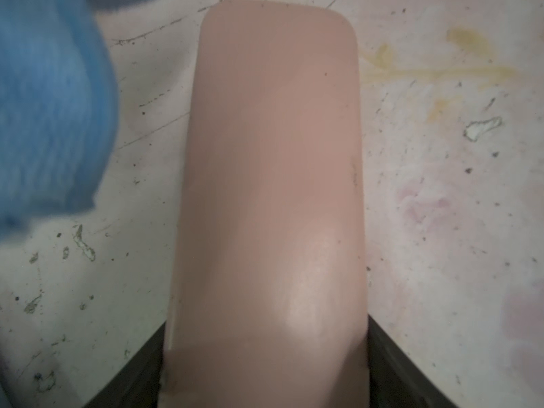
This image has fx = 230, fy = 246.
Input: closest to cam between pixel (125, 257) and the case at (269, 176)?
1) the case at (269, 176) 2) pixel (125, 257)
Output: 1)
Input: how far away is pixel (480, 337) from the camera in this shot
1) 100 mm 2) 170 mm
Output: 1)
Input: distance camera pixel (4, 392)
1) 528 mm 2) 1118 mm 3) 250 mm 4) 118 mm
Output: 4)
